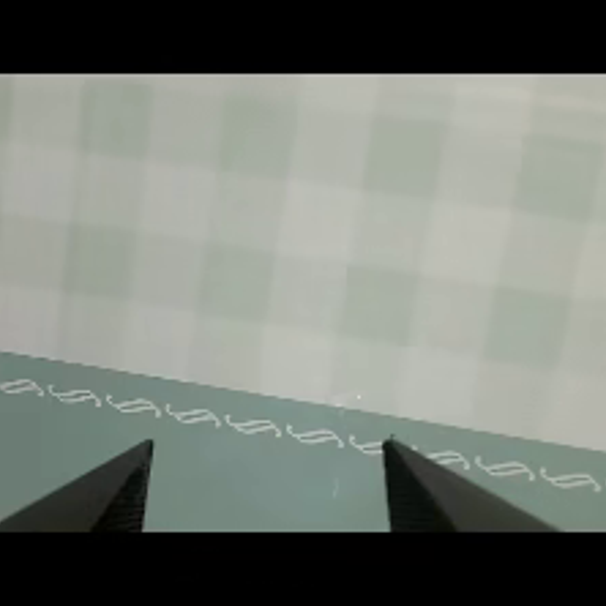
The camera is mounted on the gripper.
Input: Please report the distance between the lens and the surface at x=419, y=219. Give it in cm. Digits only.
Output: 35
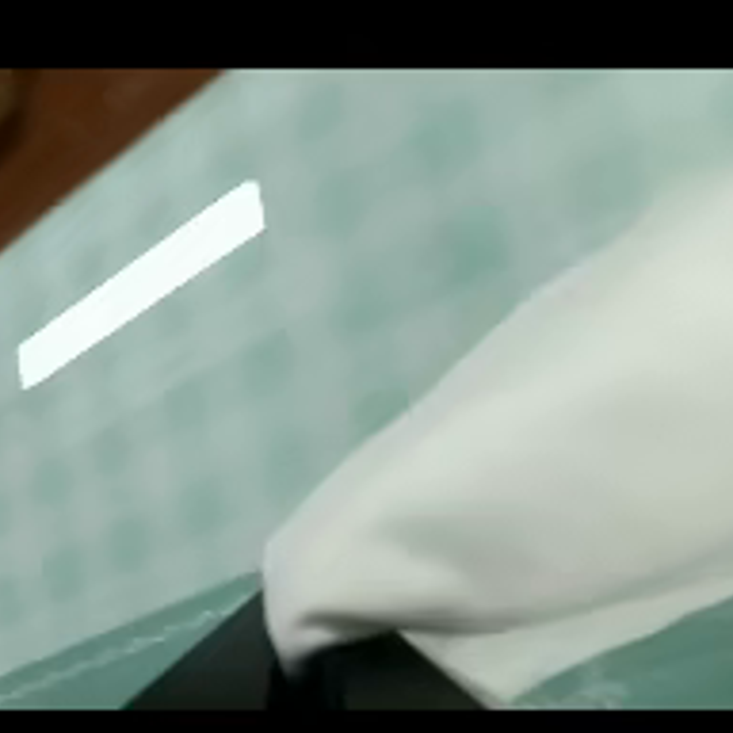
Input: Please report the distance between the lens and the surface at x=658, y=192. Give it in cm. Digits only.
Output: 48
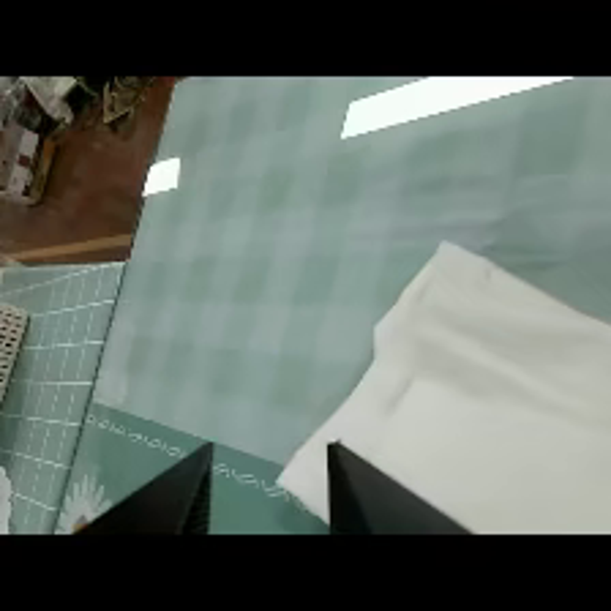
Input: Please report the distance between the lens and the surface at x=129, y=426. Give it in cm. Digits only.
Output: 62
